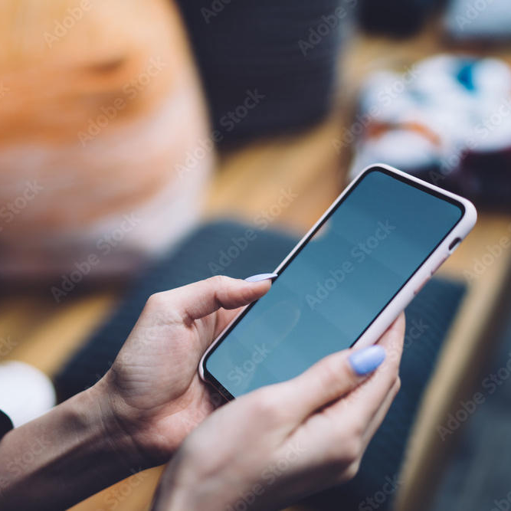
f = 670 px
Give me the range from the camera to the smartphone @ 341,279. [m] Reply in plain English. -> The z-distance from the camera to the smartphone @ 341,279 is 0.337 meters.
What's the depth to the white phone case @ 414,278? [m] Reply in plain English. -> The distance from the camera to the white phone case @ 414,278 is 0.323 meters.
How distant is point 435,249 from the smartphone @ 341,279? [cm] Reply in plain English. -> The smartphone @ 341,279 and point 435,249 sit about 4.6 centimeters from each other.
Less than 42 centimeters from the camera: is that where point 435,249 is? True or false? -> true
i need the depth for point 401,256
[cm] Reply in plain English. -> From the viewpoint of this photo, point 401,256 is 32.9 centimeters away.
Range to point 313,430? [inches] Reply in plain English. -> Point 313,430 is at a depth of 11.6 inches.
